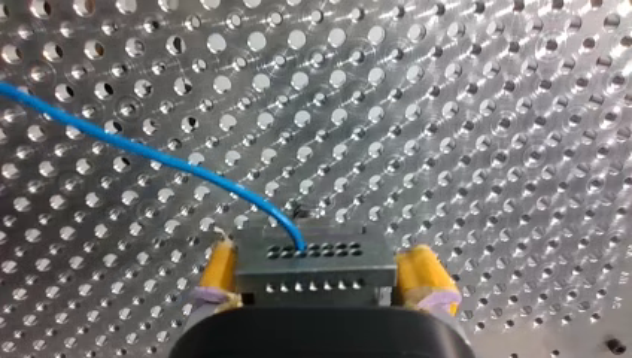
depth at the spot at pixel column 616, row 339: 318 mm
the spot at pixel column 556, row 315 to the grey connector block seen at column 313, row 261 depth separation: 192 mm
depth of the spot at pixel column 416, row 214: 269 mm
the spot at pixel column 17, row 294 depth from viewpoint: 278 mm
